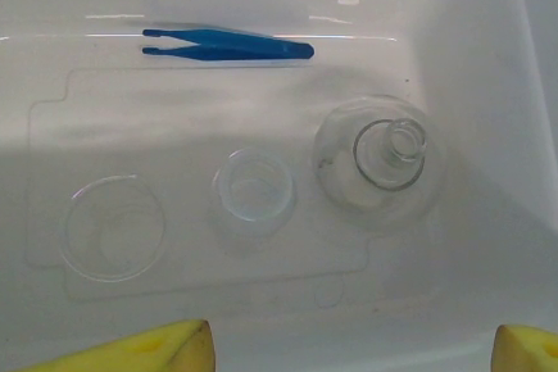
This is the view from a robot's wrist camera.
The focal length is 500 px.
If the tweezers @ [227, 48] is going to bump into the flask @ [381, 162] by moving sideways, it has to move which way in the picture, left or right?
right
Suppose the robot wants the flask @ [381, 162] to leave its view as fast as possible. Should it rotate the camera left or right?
left
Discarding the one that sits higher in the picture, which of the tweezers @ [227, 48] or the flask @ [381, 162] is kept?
the flask
